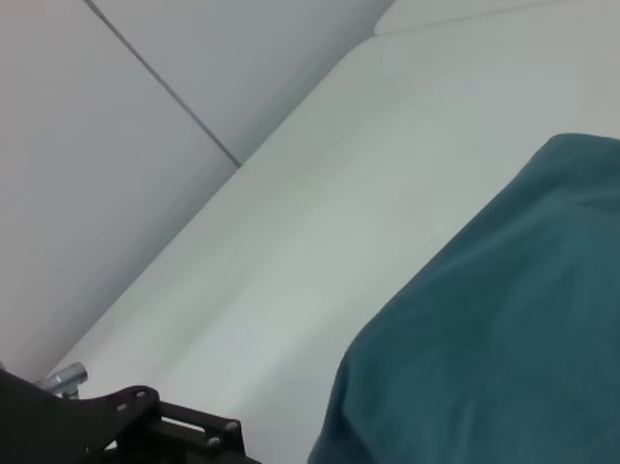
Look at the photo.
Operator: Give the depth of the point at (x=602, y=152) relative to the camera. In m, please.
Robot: 0.43
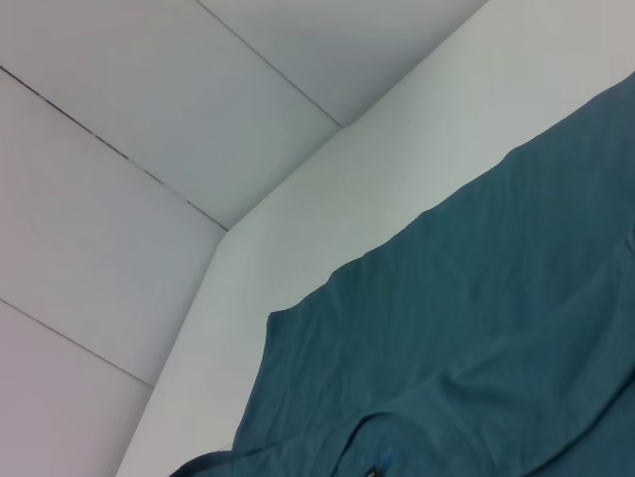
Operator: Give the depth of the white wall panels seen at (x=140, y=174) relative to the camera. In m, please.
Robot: 1.27
